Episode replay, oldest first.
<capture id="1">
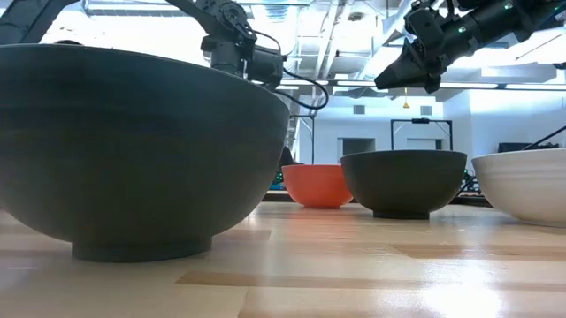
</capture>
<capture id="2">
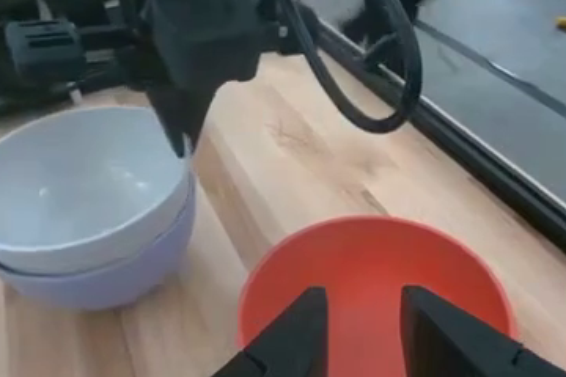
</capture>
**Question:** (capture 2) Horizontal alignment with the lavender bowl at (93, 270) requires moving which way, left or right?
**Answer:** Left.

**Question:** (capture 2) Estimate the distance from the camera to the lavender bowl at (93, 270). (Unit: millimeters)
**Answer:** ~303 mm.

